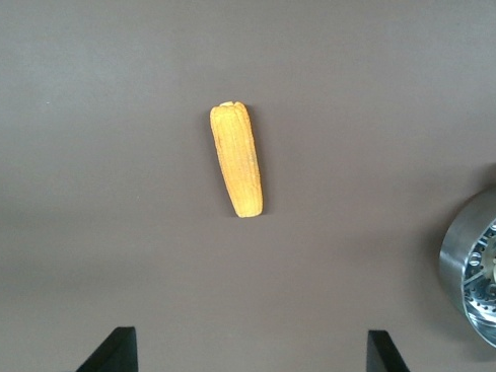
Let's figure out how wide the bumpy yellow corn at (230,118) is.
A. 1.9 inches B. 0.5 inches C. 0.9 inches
A
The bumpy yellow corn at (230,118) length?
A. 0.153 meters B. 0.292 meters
A
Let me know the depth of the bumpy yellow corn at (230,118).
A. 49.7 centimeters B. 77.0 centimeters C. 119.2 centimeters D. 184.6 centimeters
A
